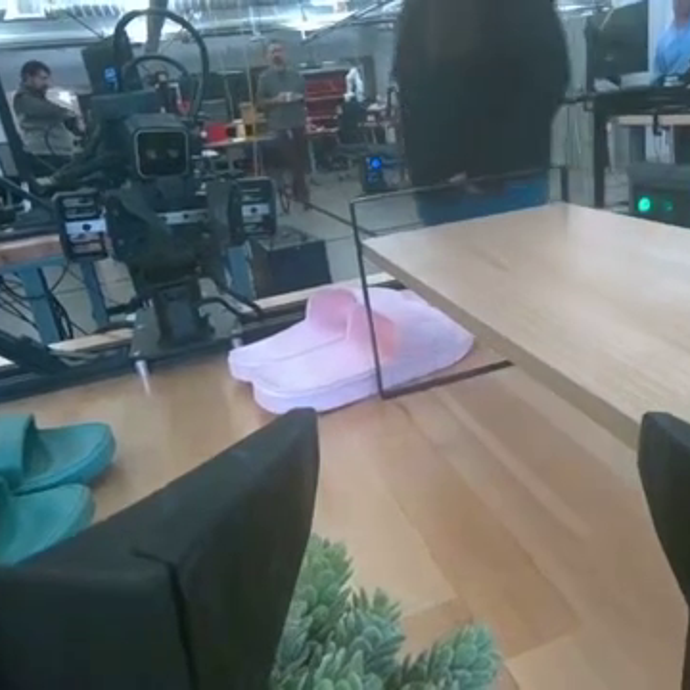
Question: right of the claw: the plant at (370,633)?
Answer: No

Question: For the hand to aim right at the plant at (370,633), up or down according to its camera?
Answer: down

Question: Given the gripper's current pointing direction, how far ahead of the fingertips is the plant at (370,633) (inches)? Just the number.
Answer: 1.3

